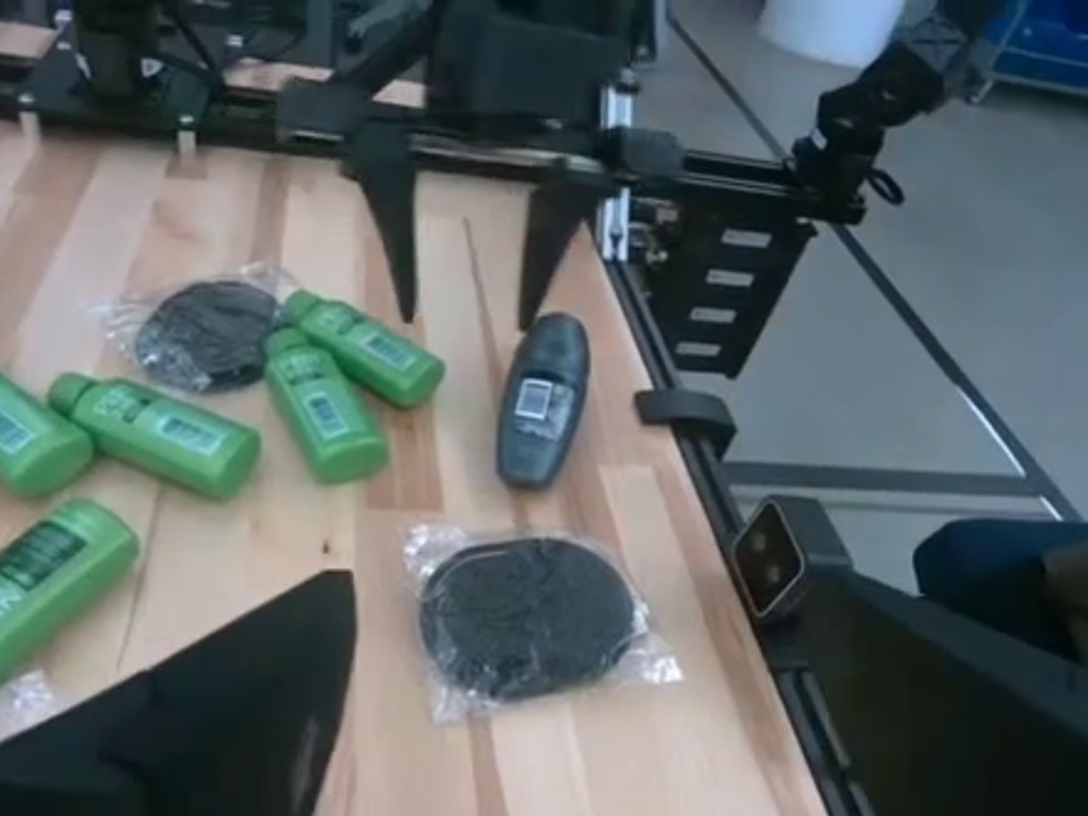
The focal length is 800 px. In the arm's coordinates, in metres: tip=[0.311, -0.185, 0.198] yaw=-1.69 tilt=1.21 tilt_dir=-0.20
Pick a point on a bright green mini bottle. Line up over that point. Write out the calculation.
Bright green mini bottle: at (332, 424)
Going straight down, the gripper lands: below the image
Offset right in the image ≈ -0.066 m
Offset up in the image ≈ 0.236 m
Image right, in the arm's axes = (cos(yaw), sin(yaw)) = (cos(-1.69), sin(-1.69)) = (-0.119, -0.993)
Image up, in the arm's axes = (-sin(yaw), cos(yaw)) = (0.993, -0.119)
Move = offset right * image right + offset up * image up = -0.066 * (-0.119, -0.993) + 0.236 * (0.993, -0.119) = (0.242, 0.037) m
Goal = tip + move = (0.311, -0.185) + (0.242, 0.037) = (0.553, -0.148) m
Length of the move = sqrt(0.242^2 + 0.037^2) = 0.245 m
Lined up before the move (within 0.02 m)? 0.245 >= 0.02, so no
